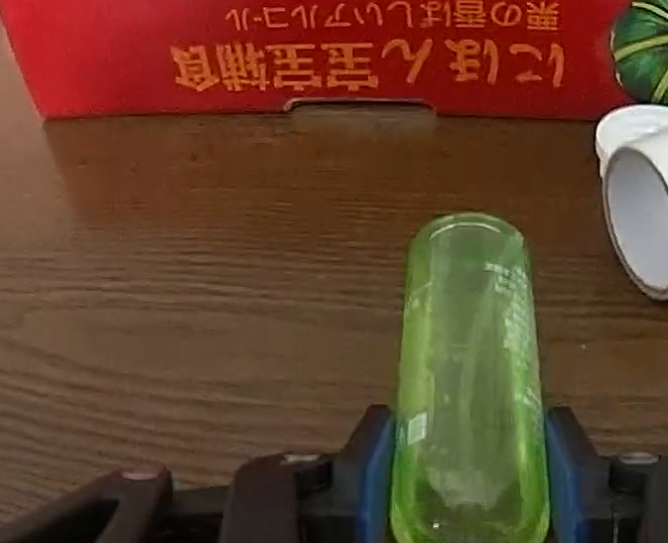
The desk at (170, 278) appears at a camera distance of 0.231 m.
The green bottle at (467, 377) sits 0.132 m from the camera.
The point at (120, 271) appears at a camera distance of 0.238 m.
